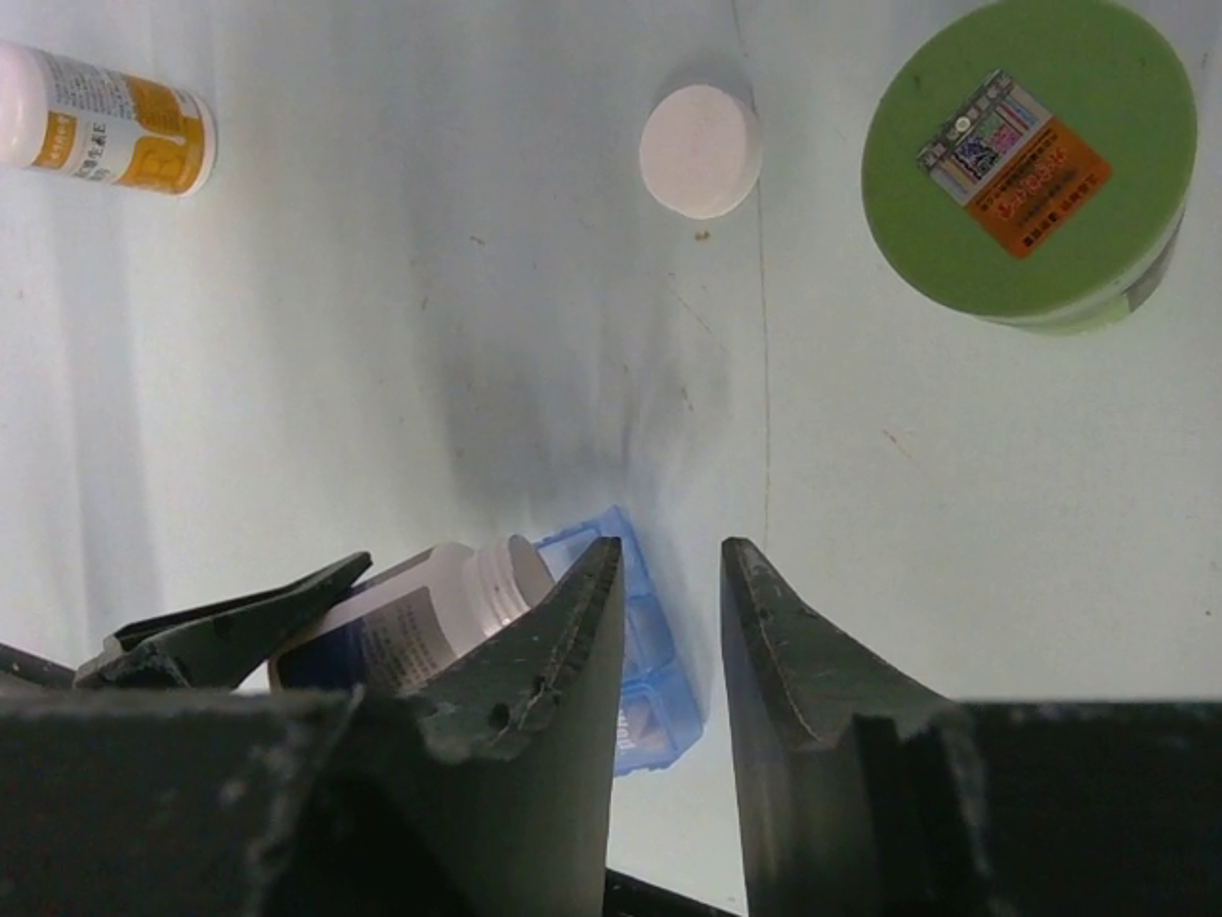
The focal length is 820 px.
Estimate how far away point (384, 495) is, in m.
0.359
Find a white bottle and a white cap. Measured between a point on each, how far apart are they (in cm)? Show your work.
White bottle: at (52, 113), depth ≈ 33.3 cm
White cap: at (699, 142), depth ≈ 26.0 cm
Difference in the image plane ≈ 26.6 cm
Depth difference = 33.3 - 26.0 = 7.3 cm
Straight-line distance = √(difference in the image plane² + depth difference²) = √(26.6² + 7.3²) = 27.6 cm
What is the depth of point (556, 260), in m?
0.301
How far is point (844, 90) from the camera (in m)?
0.243
